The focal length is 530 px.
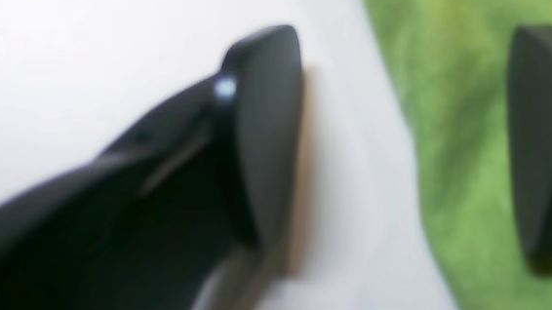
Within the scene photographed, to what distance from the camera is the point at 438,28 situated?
9.9cm

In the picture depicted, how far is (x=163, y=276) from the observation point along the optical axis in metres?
0.083

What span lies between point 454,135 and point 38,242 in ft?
0.231

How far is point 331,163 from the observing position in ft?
0.398

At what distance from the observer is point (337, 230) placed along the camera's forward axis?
0.119 m

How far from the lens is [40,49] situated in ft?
0.407

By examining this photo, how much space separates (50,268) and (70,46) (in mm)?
72

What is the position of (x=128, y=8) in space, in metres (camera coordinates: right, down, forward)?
(-0.031, -0.033, 0.126)

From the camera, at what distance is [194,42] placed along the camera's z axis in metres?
0.125

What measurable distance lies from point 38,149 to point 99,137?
0.011 metres

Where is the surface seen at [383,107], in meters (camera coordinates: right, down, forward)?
(0.025, -0.011, 0.123)

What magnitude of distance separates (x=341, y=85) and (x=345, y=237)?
0.035m

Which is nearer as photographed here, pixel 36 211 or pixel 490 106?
pixel 36 211

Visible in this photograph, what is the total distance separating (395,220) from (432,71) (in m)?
0.037

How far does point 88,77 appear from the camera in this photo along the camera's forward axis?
0.123m

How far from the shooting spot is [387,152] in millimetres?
122

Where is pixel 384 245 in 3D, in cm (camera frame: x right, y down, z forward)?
(2.4, 2.0, 11.8)

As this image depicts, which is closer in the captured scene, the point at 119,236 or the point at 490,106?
the point at 119,236

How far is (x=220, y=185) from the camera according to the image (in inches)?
3.59

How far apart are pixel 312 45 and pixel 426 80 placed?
35 millimetres
